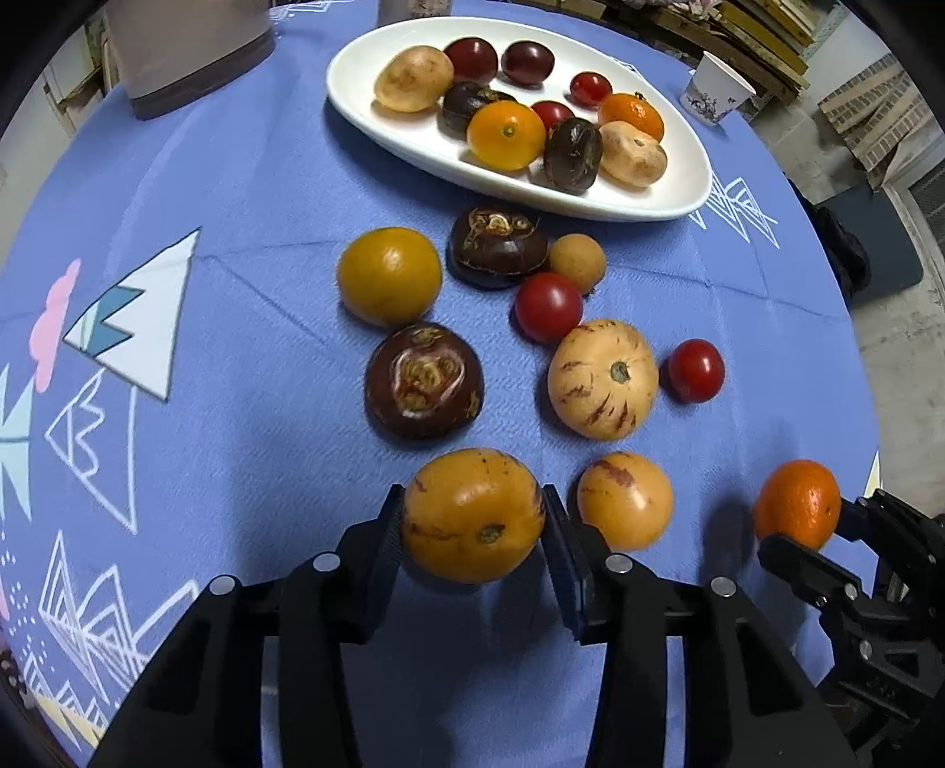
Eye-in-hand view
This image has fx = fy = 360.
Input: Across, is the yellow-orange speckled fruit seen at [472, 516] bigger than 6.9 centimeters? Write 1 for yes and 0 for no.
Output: 0
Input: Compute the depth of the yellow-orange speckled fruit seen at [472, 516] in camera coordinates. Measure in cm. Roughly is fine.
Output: 9 centimeters
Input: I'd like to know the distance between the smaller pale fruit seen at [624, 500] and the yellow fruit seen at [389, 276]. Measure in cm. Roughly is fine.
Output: 11 centimeters
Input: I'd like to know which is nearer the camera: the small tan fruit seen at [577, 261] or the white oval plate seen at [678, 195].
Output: the small tan fruit
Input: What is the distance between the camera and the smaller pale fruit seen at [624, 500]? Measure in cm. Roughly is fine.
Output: 12 centimeters
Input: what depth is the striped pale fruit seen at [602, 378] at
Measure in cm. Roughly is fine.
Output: 12 centimeters
